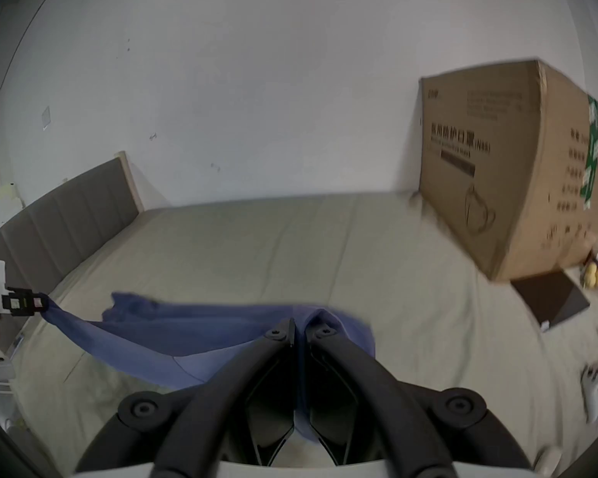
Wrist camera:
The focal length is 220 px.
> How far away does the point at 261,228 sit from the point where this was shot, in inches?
It's 28.4 in away.
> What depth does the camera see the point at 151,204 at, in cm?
Close to 108.9 cm.
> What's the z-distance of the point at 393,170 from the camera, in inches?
33.7 in.
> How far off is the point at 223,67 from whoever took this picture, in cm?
Depth: 68.4 cm.
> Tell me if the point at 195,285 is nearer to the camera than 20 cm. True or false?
False
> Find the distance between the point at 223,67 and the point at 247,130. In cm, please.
30.4 cm
